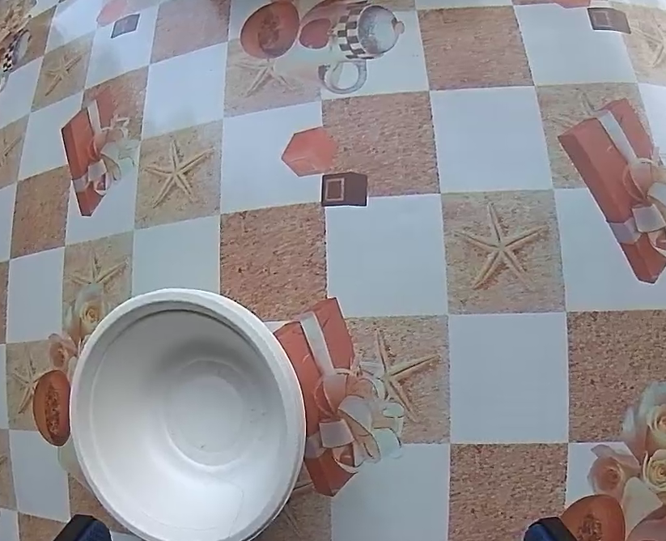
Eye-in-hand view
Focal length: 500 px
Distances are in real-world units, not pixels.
From pixel 41,411 to pixel 492,159 it is 33.8 centimetres.
In camera coordinates, pixel 436,143 has a depth of 27.1 centimetres.
Between pixel 443,254 and pixel 164,151, the one that lies farther from the camera is pixel 164,151.
The distance separating pixel 436,143 and pixel 243,442 is roughly 19.7 centimetres.
Of pixel 492,159 and pixel 41,411, the one in front from the camera's view is pixel 492,159.
